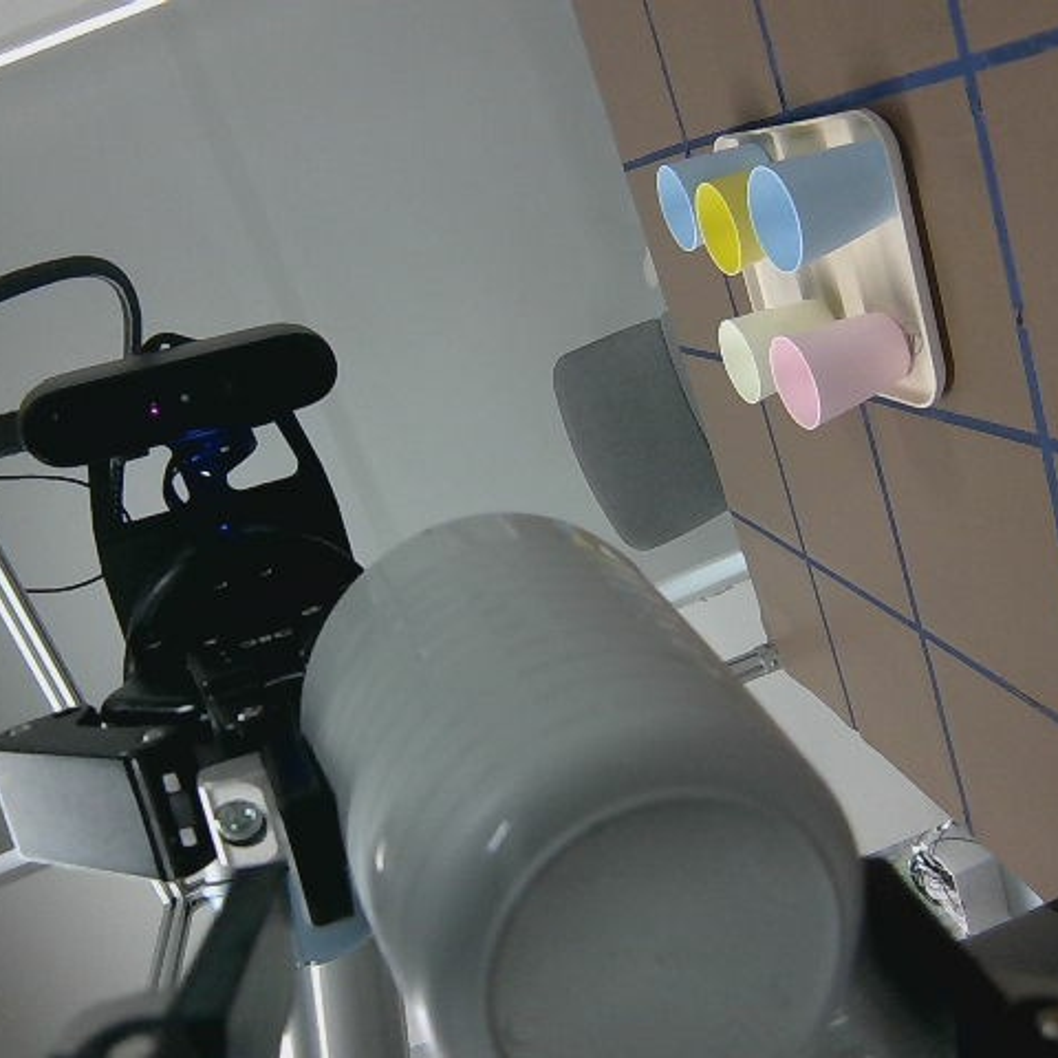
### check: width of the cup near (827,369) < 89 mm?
yes

